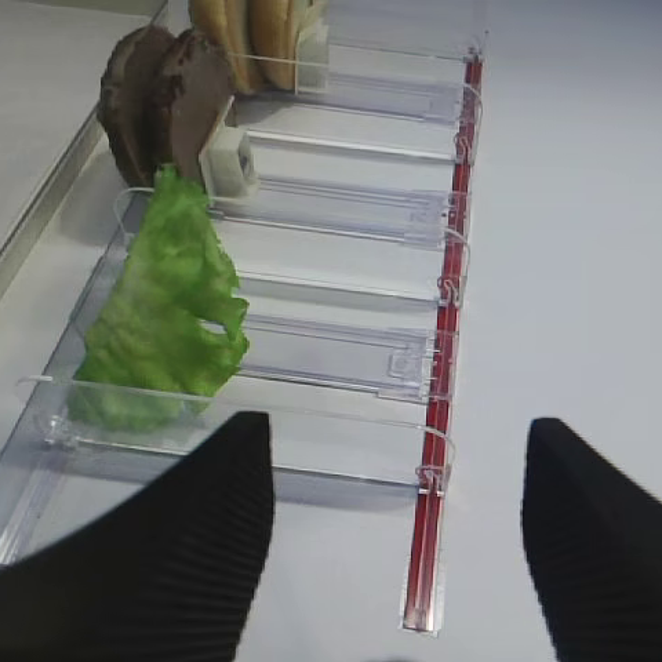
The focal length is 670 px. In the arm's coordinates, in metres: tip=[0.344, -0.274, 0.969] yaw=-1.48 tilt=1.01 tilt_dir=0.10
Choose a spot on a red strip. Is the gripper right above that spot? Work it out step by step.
Red strip: at (429, 504)
Where the gripper would land: (405, 638)
Error right in the picture ≈ 0.011 m
Error up in the picture ≈ 0.053 m
Picture right, in the arm's axes = (cos(yaw), sin(yaw)) = (cos(-1.48), sin(-1.48)) = (0.091, -0.996)
Picture up, in the arm's axes = (-sin(yaw), cos(yaw)) = (0.996, 0.091)
Move = error right × picture right + error up × picture up = 0.011 × (0.091, -0.996) + 0.053 × (0.996, 0.091) = (0.054, -0.006) m
Goal = tip + move = (0.344, -0.274) + (0.054, -0.006) = (0.398, -0.280) m
Distance to move = √(0.054² + (-0.006)²) = 0.054 m
Lined up (within 0.02 m)? 0.054 ≥ 0.02, so no
